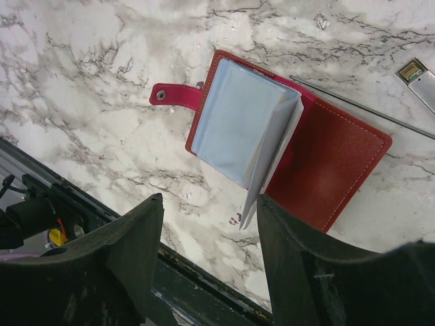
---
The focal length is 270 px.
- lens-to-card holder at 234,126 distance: 9.2 inches
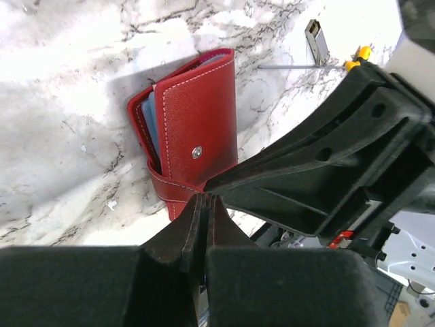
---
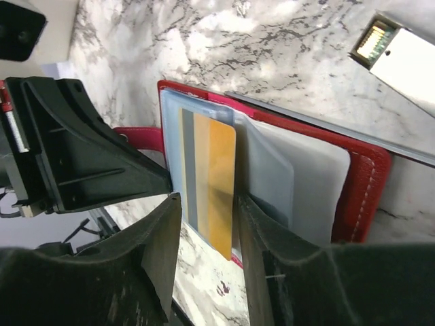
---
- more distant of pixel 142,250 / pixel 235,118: Pixel 235,118
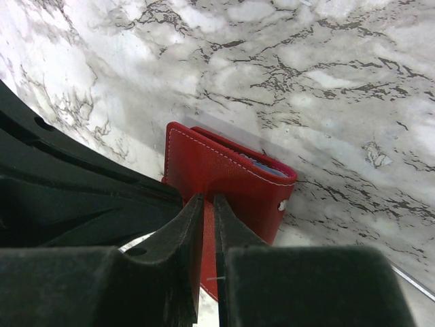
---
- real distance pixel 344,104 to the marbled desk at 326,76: 0.6 inches
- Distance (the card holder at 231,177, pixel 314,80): 2.4 inches
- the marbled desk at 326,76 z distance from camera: 4.4 inches
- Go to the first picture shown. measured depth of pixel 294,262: 2.9 inches
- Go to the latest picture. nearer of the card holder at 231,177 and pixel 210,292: The card holder at 231,177
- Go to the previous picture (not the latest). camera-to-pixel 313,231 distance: 4.4 inches
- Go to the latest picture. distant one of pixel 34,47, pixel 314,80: Pixel 34,47
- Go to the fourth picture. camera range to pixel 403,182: 4.2 inches
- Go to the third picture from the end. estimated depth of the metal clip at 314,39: 10.1 inches
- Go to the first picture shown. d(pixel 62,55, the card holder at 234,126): 11.1 inches
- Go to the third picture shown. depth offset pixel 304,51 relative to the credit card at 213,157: -1.8 inches
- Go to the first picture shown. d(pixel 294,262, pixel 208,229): 9.2 inches
